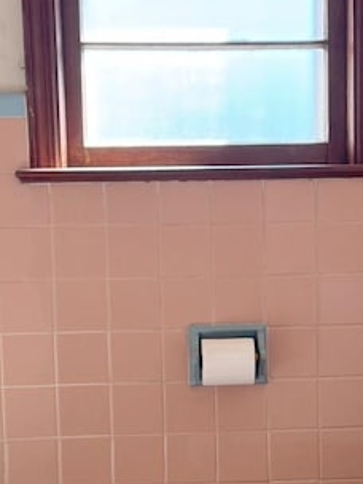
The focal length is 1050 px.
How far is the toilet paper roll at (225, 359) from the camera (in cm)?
222.1
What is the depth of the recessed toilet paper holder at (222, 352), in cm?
226.6
